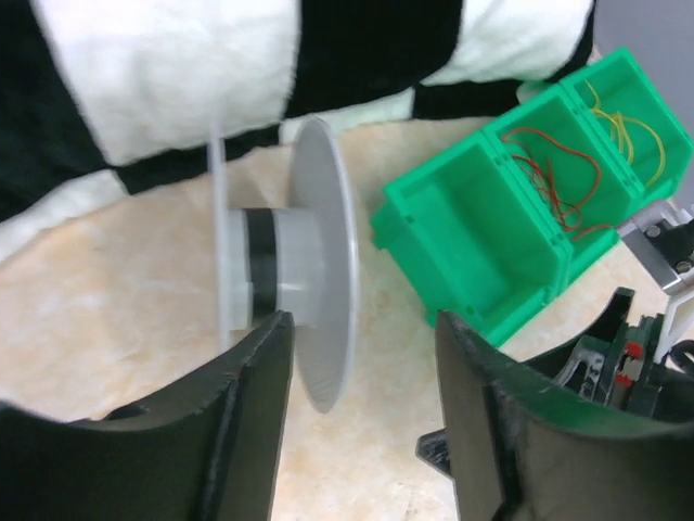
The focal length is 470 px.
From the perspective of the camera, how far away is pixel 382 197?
47.2cm

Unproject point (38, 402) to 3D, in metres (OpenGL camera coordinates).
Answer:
(-0.229, -0.105, -0.354)

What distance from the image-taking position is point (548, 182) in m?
0.531

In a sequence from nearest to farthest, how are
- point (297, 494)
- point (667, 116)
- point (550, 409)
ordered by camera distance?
point (550, 409)
point (297, 494)
point (667, 116)

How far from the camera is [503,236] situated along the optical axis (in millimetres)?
464

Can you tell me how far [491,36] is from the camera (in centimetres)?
41.6

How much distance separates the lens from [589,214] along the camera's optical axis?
0.508 m

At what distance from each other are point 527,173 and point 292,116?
27.3cm

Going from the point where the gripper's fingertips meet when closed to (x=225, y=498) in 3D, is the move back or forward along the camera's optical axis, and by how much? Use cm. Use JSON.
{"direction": "back", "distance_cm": 7.2}

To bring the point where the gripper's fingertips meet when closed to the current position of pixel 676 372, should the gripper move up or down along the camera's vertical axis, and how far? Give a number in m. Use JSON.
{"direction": "down", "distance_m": 0.033}

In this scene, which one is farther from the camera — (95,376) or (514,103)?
(514,103)

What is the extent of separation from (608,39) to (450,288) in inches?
21.07

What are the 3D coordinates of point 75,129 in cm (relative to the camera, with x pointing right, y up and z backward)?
(-17.1, 8.3, -30.0)

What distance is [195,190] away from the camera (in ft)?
1.389

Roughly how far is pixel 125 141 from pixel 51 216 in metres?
0.090

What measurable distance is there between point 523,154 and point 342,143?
0.215 meters

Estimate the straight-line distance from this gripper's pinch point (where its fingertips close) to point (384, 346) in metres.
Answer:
0.294

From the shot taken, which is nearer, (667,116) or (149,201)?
(149,201)

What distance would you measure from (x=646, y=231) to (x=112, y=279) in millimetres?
375

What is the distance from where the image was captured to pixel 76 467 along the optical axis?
0.143 ft

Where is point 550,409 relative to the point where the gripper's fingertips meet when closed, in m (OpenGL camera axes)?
(0.030, -0.006, 0.070)

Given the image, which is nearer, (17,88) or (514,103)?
(17,88)

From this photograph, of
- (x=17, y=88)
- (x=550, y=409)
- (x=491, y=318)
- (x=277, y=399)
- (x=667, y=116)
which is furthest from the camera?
(x=667, y=116)

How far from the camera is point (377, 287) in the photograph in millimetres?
447

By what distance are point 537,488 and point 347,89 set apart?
38.4cm

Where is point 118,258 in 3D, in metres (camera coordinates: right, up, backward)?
(-0.188, 0.001, -0.393)

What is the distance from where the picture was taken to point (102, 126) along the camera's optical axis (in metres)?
0.309
